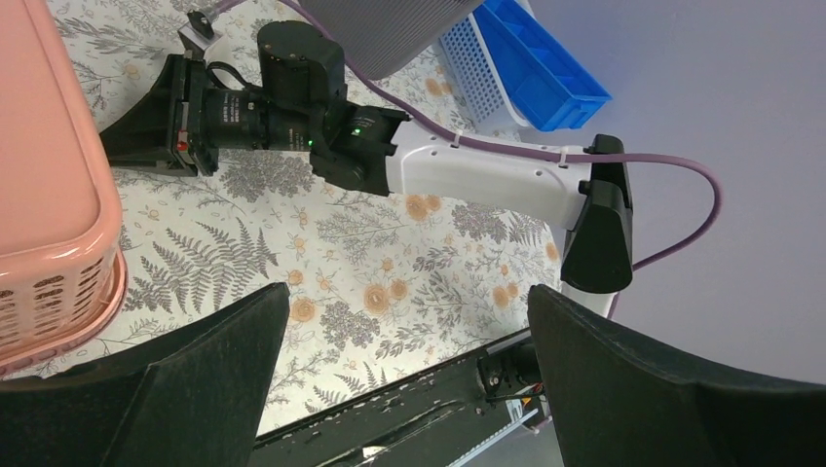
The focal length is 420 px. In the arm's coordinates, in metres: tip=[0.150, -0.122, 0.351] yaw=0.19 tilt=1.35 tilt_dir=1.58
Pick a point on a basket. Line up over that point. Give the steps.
Basket: at (61, 258)
Spot straight below the gripper: (192, 370)
Gap right in the image ~ -0.109 m
Gap up in the image ~ 0.036 m
Image right, in the arm's axes = (cos(yaw), sin(yaw)) = (cos(0.19), sin(0.19)) = (0.982, 0.189)
Image up, in the arm's axes = (-sin(yaw), cos(yaw)) = (-0.189, 0.982)
Move = gap right * image right + gap up * image up = -0.109 * (0.982, 0.189) + 0.036 * (-0.189, 0.982) = (-0.114, 0.015) m
Goal = tip + move = (0.150, -0.122) + (-0.114, 0.015) = (0.036, -0.107) m
Length of the move = sqrt((-0.114)**2 + 0.015**2) = 0.115 m
Already lined up (within 0.02 m)? 0.115 >= 0.02, so no
